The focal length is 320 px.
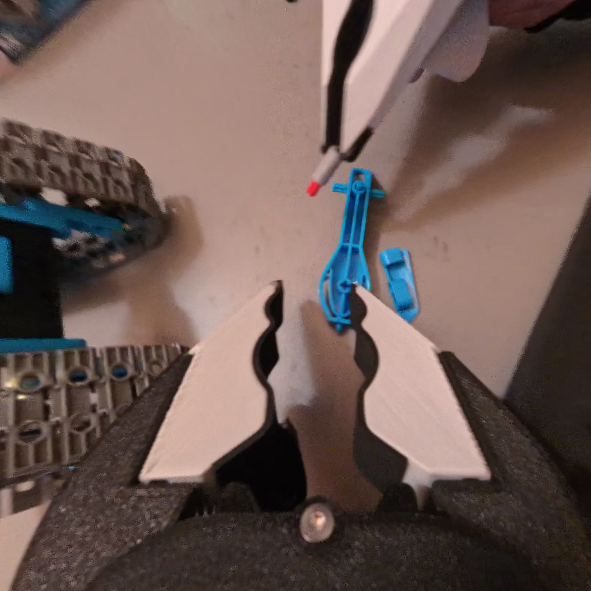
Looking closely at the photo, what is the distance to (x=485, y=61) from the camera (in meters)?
0.20

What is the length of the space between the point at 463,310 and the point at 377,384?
0.301ft

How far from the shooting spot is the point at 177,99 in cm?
25.2

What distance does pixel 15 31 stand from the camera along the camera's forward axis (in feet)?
1.01

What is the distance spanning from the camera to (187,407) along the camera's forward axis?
0.08 metres

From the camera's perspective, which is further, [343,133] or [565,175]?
[565,175]

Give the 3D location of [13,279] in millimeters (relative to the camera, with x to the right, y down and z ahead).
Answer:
(-107, -5, 133)

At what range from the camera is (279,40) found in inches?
9.85

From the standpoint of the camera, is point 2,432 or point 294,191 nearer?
point 2,432

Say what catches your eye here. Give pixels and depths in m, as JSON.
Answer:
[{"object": "smooth beige table", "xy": [209, 103], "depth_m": 0.243}]

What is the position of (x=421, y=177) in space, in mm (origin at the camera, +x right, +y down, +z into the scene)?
(73, -66, 180)

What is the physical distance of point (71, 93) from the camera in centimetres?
28.4

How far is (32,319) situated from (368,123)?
0.15m

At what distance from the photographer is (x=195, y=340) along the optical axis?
17.5cm

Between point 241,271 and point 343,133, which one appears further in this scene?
point 241,271

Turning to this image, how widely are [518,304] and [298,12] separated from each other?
26.6 centimetres

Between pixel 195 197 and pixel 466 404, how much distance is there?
195mm

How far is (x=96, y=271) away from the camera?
0.21 m
